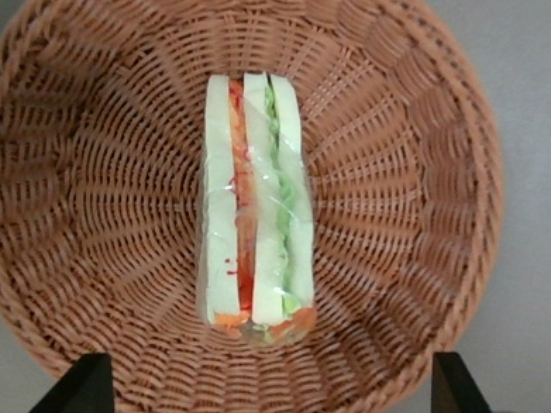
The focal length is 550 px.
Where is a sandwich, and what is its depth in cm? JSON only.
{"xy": [255, 265], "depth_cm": 23.0}
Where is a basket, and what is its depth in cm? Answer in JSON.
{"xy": [83, 141], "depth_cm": 32.9}
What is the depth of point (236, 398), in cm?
33.5
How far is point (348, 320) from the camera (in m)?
0.351
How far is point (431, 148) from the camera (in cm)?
31.9
